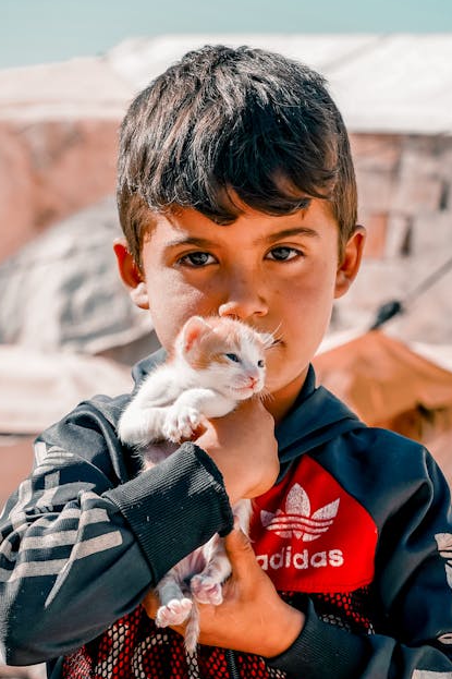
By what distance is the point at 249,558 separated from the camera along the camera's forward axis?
1356 mm

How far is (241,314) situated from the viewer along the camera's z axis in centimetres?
145

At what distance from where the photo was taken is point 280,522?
151 cm

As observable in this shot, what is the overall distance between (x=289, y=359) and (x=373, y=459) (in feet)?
0.58

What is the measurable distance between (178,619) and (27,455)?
4.66 metres

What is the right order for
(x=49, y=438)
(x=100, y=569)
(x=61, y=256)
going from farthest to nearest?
(x=61, y=256)
(x=49, y=438)
(x=100, y=569)

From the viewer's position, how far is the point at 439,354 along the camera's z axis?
712 cm

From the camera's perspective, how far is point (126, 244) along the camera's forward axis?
165 centimetres

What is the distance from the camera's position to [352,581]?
4.82 ft

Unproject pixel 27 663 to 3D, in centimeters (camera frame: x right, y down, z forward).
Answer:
(-23, 37, 131)

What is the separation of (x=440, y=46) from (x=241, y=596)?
768 centimetres

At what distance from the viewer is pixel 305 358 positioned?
156 cm

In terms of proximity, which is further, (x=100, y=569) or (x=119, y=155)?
(x=119, y=155)

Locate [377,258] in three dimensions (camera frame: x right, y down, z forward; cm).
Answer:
(99, -53, 758)

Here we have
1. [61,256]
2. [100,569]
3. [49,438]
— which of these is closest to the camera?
[100,569]

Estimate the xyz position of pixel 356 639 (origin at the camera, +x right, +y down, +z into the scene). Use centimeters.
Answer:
(16, 37, 140)

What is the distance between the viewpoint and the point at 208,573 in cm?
133

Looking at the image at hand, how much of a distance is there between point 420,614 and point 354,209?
22.6 inches

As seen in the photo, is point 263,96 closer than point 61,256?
Yes

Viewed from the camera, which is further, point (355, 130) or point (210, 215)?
point (355, 130)

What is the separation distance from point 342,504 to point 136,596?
33 centimetres

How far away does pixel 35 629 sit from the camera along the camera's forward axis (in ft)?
4.15

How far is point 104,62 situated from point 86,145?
1.39 m
